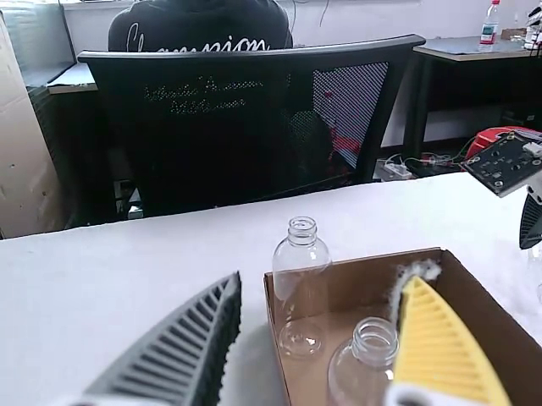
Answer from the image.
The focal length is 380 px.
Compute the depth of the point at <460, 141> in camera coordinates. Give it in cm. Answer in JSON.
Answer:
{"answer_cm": 209.0}
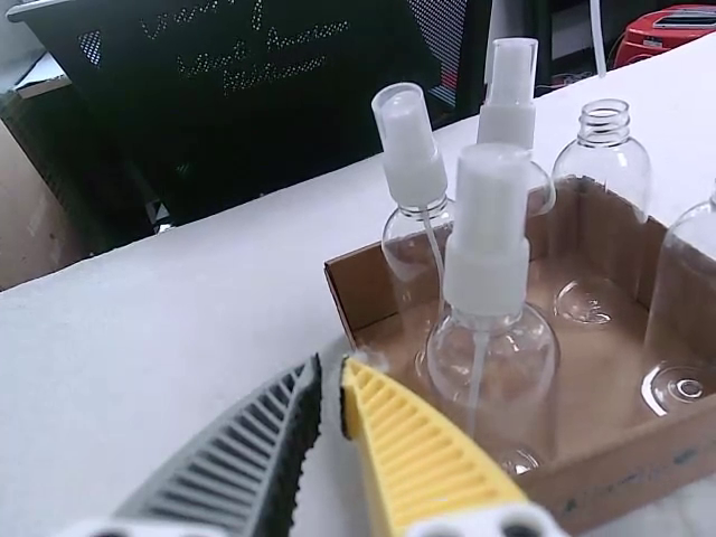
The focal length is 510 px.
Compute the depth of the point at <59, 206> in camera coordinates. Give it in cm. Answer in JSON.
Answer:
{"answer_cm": 73.9}
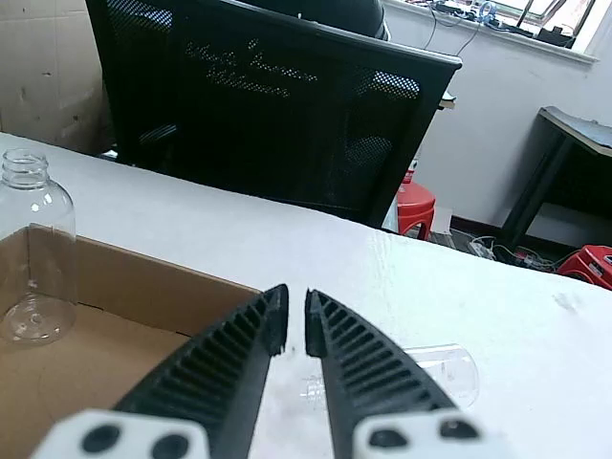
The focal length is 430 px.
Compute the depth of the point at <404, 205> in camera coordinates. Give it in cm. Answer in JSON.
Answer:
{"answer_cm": 128.0}
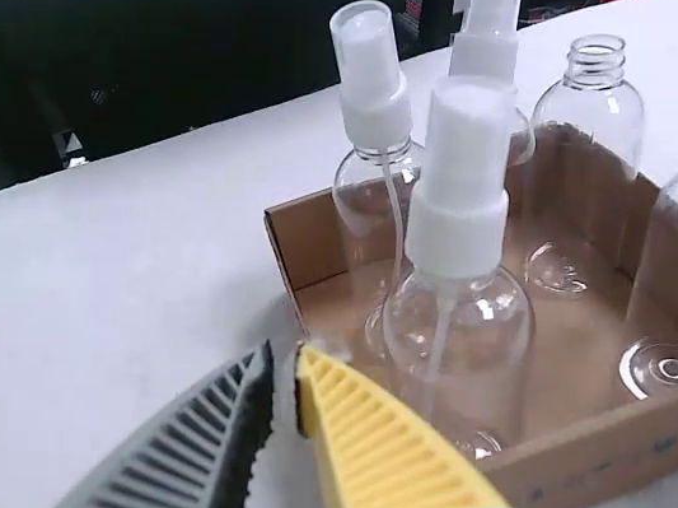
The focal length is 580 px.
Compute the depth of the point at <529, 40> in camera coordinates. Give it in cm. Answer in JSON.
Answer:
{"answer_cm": 39.3}
